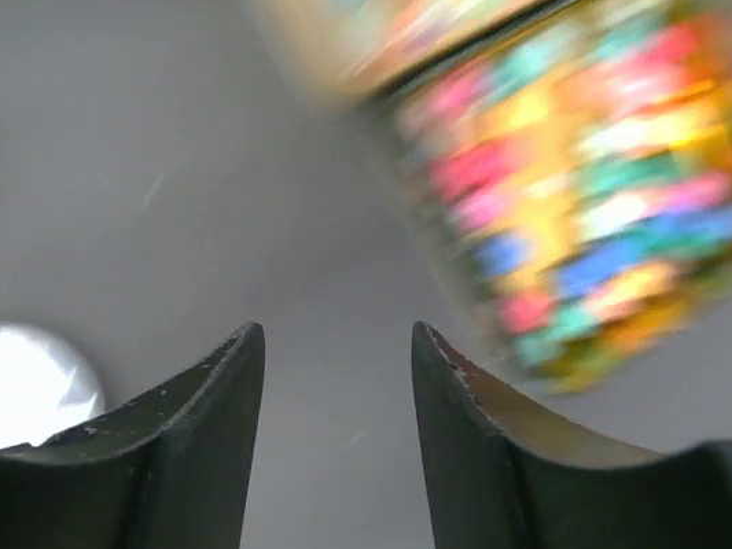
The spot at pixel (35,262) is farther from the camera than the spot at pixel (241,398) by 142 mm.
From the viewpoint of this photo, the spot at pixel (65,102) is 251 mm away.
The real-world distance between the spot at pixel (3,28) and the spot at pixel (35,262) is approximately 111 mm.
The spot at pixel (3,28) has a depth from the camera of 242 mm.
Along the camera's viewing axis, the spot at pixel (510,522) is 60 mm out.
